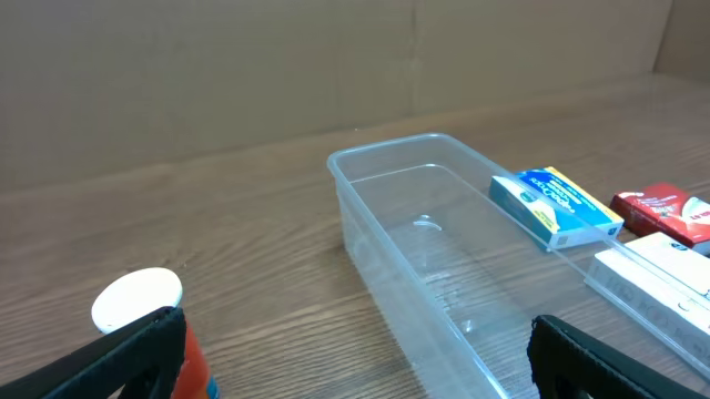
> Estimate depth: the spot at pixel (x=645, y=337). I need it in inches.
Roughly 10.9 in.
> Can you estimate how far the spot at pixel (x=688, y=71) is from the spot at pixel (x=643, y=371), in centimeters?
Roughly 107.0 cm.
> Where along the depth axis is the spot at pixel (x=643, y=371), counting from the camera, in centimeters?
Roughly 6.4 cm.
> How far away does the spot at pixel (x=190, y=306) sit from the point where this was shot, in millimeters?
Roughly 318 mm.
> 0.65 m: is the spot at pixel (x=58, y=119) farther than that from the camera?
No.
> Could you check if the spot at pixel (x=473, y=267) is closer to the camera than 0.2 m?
No.
